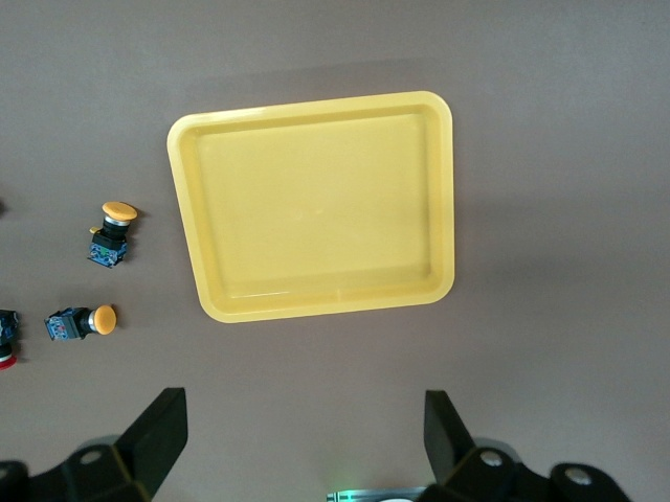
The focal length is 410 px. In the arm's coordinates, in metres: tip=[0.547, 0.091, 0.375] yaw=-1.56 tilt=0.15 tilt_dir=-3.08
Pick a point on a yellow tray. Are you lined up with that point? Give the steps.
Yellow tray: at (317, 204)
Spot straight below the gripper: (323, 222)
Gap right in the picture ~ -0.007 m
Gap up in the picture ~ 0.024 m
Picture right, in the arm's axes = (cos(yaw), sin(yaw)) = (cos(-1.56), sin(-1.56)) = (0.011, -1.000)
Picture up, in the arm's axes = (-sin(yaw), cos(yaw)) = (1.000, 0.011)
Move = gap right * picture right + gap up * picture up = -0.007 * (0.011, -1.000) + 0.024 * (1.000, 0.011) = (0.024, 0.007) m
New position = tip + move = (0.547, 0.091) + (0.024, 0.007) = (0.571, 0.098) m
Distance to move = sqrt(0.024**2 + 0.007**2) = 0.025 m
Lined up (within 0.02 m)? 0.025 >= 0.02, so no
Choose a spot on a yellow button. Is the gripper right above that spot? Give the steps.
Yellow button: at (119, 211)
Spot straight below the gripper: (323, 222)
Gap right in the picture ~ -0.250 m
Gap up in the picture ~ 0.023 m
Picture right, in the arm's axes = (cos(yaw), sin(yaw)) = (cos(-1.56), sin(-1.56)) = (0.011, -1.000)
Picture up, in the arm's axes = (-sin(yaw), cos(yaw)) = (1.000, 0.011)
Move = gap right * picture right + gap up * picture up = -0.250 * (0.011, -1.000) + 0.023 * (1.000, 0.011) = (0.020, 0.250) m
New position = tip + move = (0.547, 0.091) + (0.020, 0.250) = (0.567, 0.341) m
Distance to move = sqrt(0.020**2 + 0.250**2) = 0.251 m
Lined up (within 0.02 m)? 0.251 >= 0.02, so no
